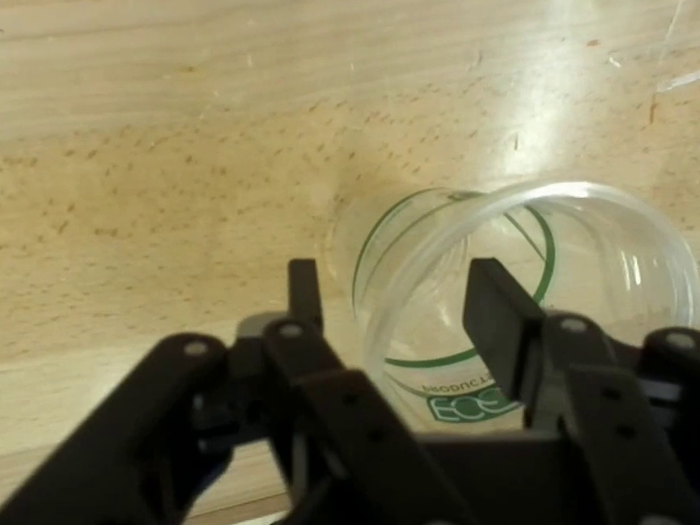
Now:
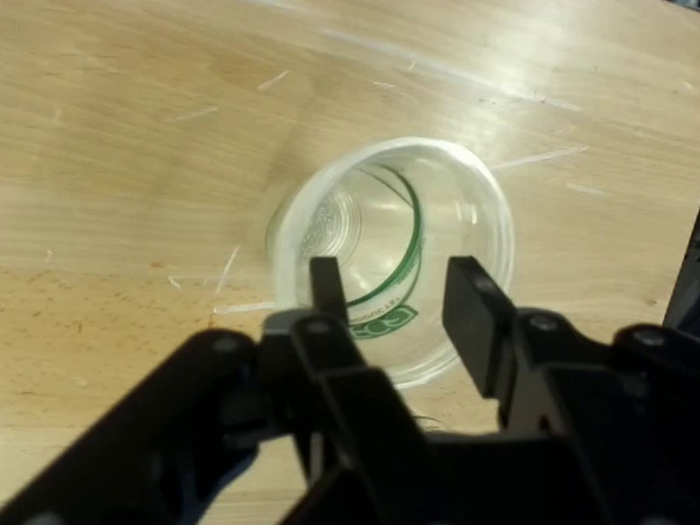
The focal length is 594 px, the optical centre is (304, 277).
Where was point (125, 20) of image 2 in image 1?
out of view
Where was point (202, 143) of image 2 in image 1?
out of view
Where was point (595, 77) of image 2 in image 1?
out of view
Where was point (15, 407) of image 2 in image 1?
[458, 251]
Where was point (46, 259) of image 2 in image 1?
[477, 62]
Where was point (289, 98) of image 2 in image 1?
out of view
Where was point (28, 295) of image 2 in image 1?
[462, 113]
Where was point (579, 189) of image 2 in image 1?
out of view
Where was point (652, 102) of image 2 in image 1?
out of view
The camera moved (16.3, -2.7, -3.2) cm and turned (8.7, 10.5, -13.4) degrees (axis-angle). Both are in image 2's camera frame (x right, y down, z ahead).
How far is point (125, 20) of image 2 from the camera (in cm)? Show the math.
Match in image 1: out of view, so can't triangulate
Depth ≈ 27.3 cm
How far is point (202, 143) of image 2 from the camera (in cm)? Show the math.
Match in image 1: out of view, so can't triangulate
Depth ≈ 29.8 cm
